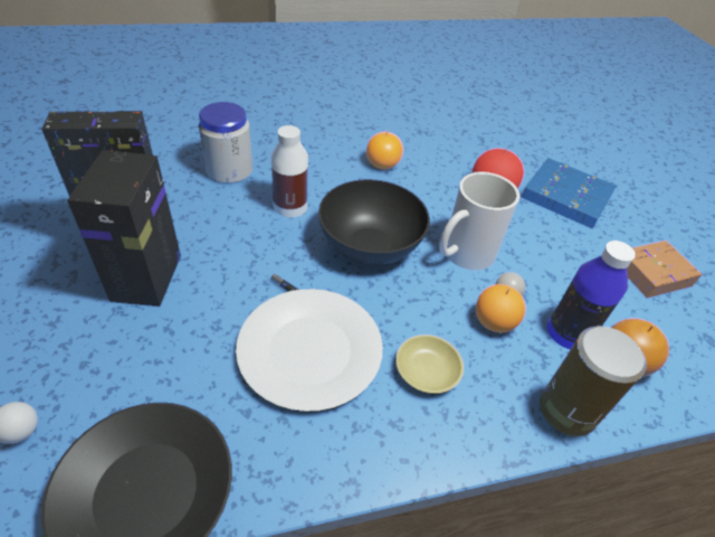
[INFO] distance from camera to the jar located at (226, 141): 30.2 inches
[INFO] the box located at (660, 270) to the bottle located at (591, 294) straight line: 8.6 inches
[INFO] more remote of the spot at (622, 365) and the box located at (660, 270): The box located at (660, 270)
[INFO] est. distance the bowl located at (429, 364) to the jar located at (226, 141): 17.4 inches
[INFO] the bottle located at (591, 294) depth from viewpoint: 23.1 inches
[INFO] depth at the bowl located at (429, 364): 24.3 inches
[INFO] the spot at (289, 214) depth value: 30.7 inches
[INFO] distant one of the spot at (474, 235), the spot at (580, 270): The spot at (474, 235)
